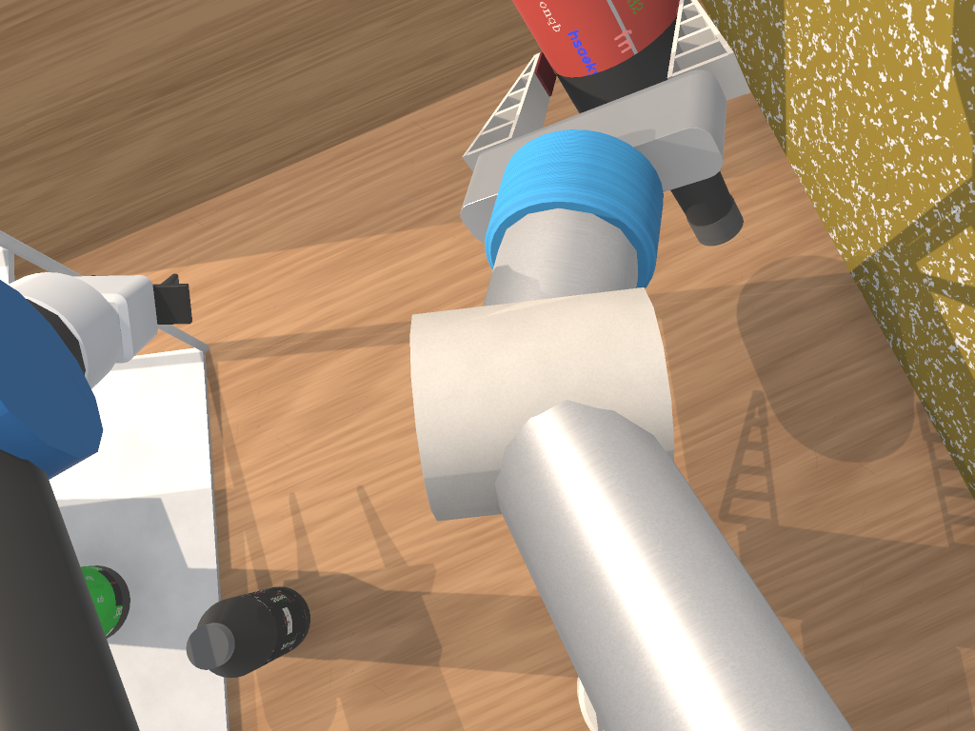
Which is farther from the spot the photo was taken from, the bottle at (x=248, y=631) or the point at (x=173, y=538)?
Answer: point at (x=173, y=538)
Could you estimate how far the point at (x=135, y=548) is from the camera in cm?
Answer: 77.5
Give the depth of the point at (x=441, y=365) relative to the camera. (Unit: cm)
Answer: 27.1
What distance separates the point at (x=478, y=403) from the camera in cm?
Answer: 26.7
